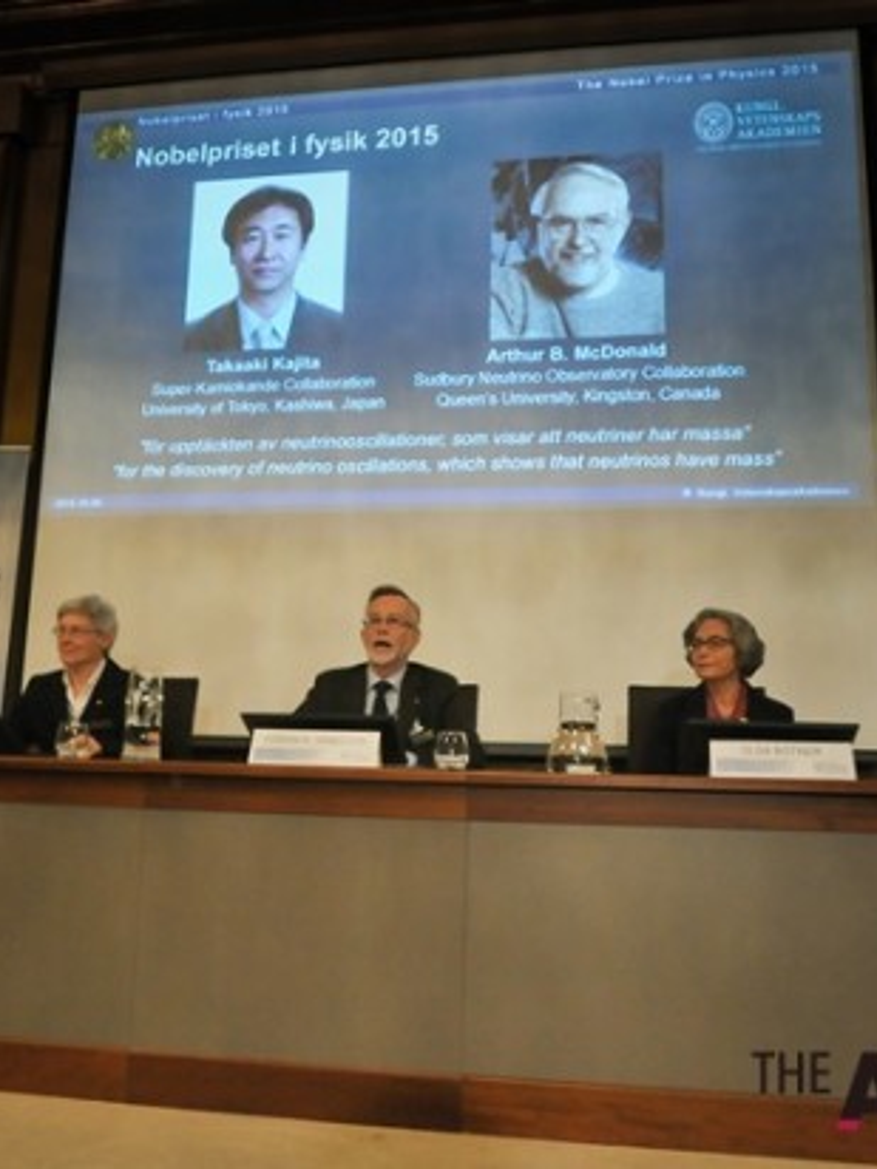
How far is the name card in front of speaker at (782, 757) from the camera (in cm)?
241.2
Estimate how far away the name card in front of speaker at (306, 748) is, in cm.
261.1
